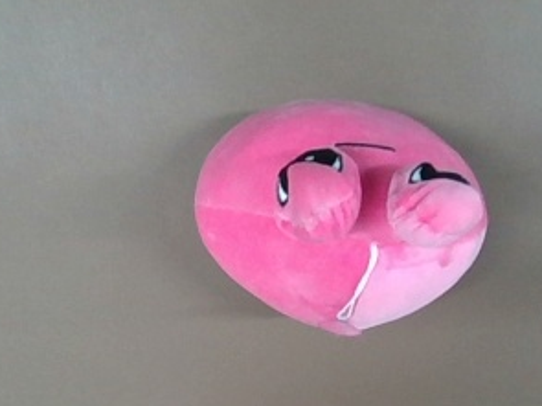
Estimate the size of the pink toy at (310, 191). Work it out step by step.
Physical span ≈ 17.1 cm
Edge pixels: (226, 135), (451, 285)
Apparent span = sqrt((451 - 226)^2 + (285 - 135)^2) = 270 px
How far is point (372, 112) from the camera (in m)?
0.434
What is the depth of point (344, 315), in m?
0.438
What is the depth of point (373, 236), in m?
0.403
